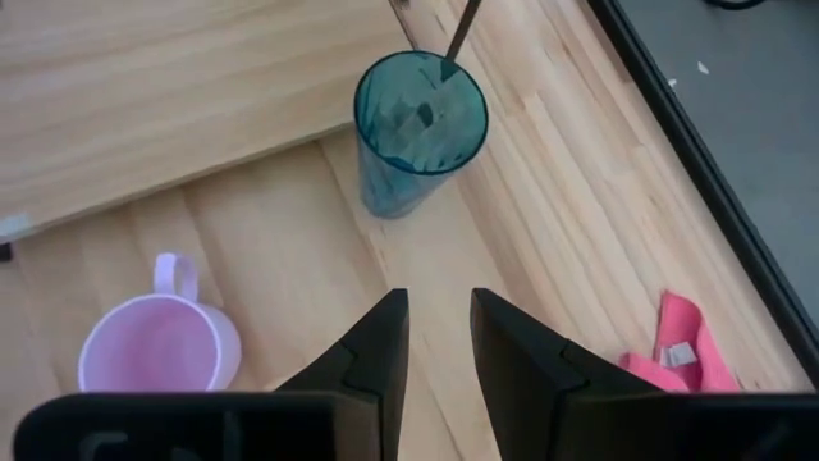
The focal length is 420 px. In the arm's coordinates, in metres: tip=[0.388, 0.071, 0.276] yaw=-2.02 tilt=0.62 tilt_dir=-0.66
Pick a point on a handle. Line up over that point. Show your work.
Handle: at (174, 263)
Where the gripper would land: (372, 329)
Gap right in the image ~ -0.150 m
Gap up in the image ~ 0.043 m
Image right, in the arm's axes = (cos(yaw), sin(yaw)) = (cos(-2.02), sin(-2.02)) = (-0.434, -0.901)
Image up, in the arm's axes = (-sin(yaw), cos(yaw)) = (0.901, -0.434)
Move = gap right * image right + gap up * image up = -0.150 * (-0.434, -0.901) + 0.043 * (0.901, -0.434) = (0.104, 0.116) m
Goal = tip + move = (0.388, 0.071) + (0.104, 0.116) = (0.492, 0.187) m
Length of the move = sqrt(0.104**2 + 0.116**2) = 0.156 m
Lined up to begin with (within 0.02 m)? 0.156 >= 0.02, so no
